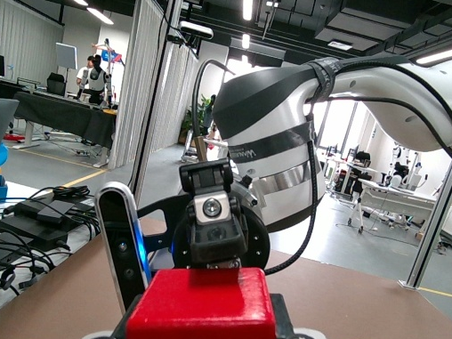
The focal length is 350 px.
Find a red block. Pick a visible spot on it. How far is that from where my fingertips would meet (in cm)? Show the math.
Where the fingertips would meet: pixel (209, 312), depth ≈ 16.4 cm
Red block: pixel (202, 329), depth ≈ 11.3 cm
Forward = object depth - fingertip depth = 11.3 - 16.4 = -5.1 cm
Right of the fingertips ≈ 0.1 cm
Down from the fingertips ≈ -1.4 cm
Straight-line distance = sqrt(forward^2 + right^2 + down^2) = sqrt((-5.1)^2 + 0.1^2 + (-1.4)^2) = 5.3 cm
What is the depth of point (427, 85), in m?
0.402
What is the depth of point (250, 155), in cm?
38.3
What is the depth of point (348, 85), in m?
0.416
